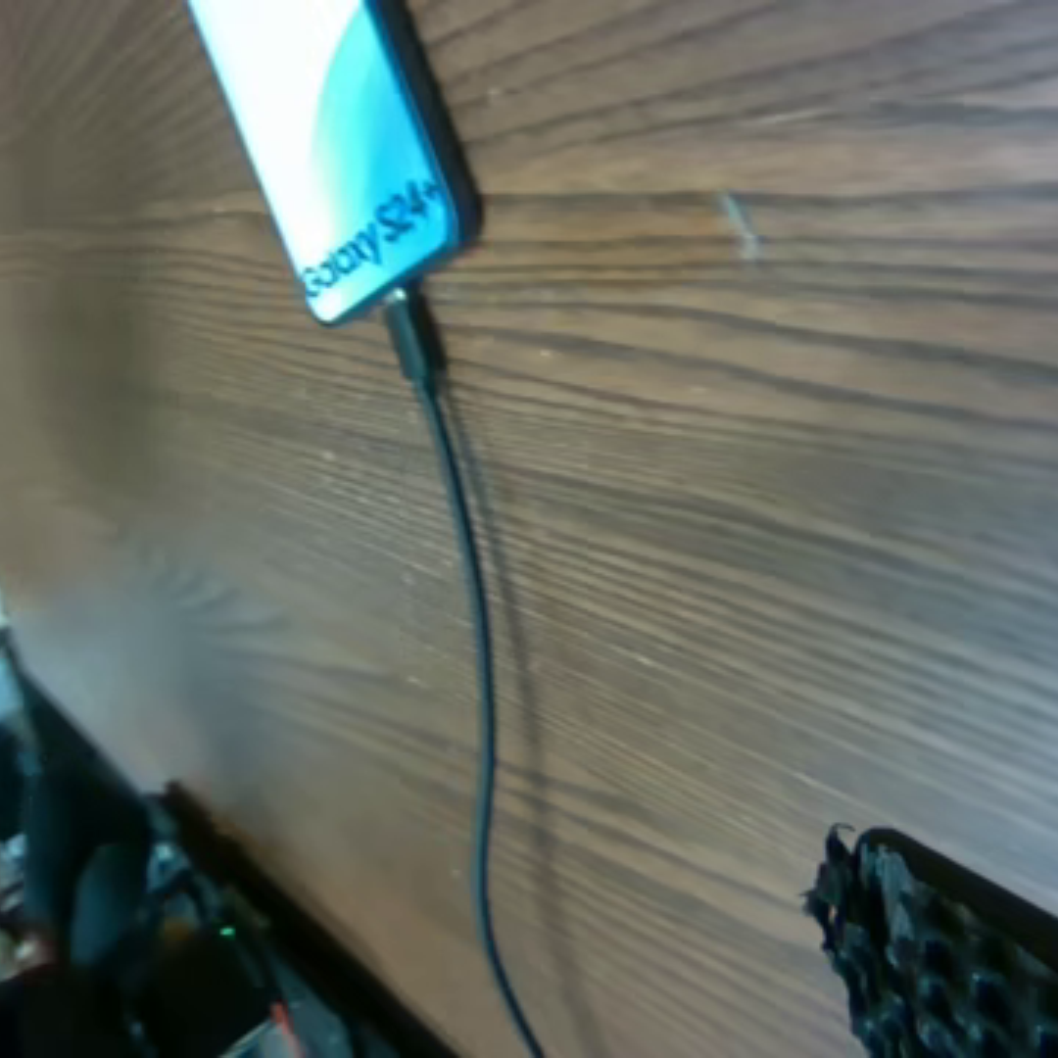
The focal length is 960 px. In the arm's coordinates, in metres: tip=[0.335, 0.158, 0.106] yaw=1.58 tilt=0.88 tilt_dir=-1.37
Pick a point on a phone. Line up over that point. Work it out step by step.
Phone: at (318, 60)
Spot straight below the gripper: (938, 490)
Offset right in the image: about -0.161 m
Offset up in the image: about 0.049 m
Image right, in the arm's axes = (cos(yaw), sin(yaw)) = (cos(1.58), sin(1.58)) = (-0.009, 1.000)
Image up, in the arm's axes = (-sin(yaw), cos(yaw)) = (-1.000, -0.009)
Move = offset right * image right + offset up * image up = -0.161 * (-0.009, 1.000) + 0.049 * (-1.000, -0.009) = (-0.048, -0.161) m
New position = tip + move = (0.335, 0.158) + (-0.048, -0.161) = (0.287, -0.003) m
Distance to move = sqrt((-0.048)^2 + (-0.161)^2) = 0.168 m
Lined up already (within 0.02 m)? 0.168 >= 0.02, so no
